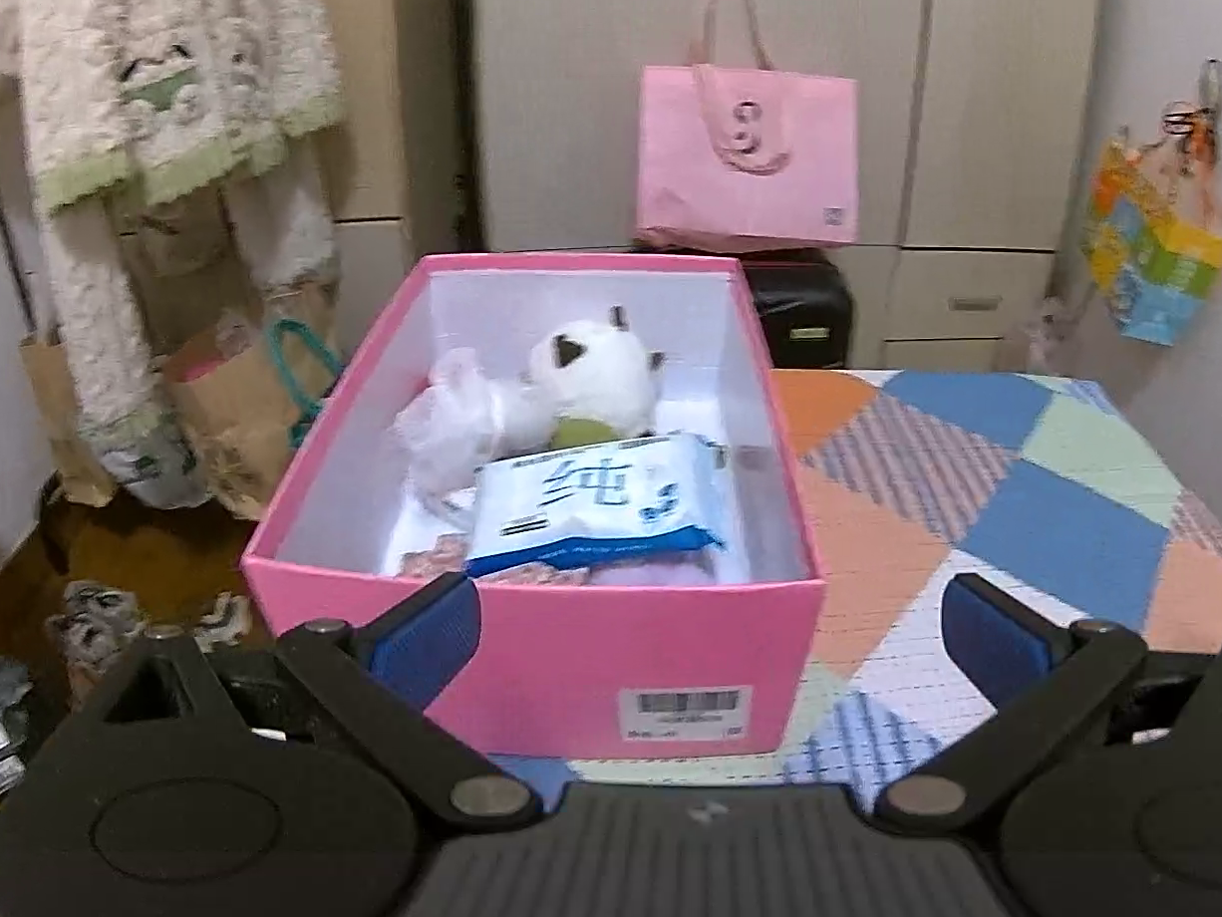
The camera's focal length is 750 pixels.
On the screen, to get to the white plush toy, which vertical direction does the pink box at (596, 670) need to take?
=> Up.
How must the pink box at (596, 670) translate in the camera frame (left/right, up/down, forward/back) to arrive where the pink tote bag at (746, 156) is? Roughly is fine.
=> 10 cm right; 45 cm up; 76 cm forward.
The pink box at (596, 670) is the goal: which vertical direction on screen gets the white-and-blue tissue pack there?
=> Down.
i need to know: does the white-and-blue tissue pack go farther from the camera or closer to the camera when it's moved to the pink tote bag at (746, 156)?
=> Farther.
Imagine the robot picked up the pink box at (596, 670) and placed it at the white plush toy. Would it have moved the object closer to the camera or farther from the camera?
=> Farther.
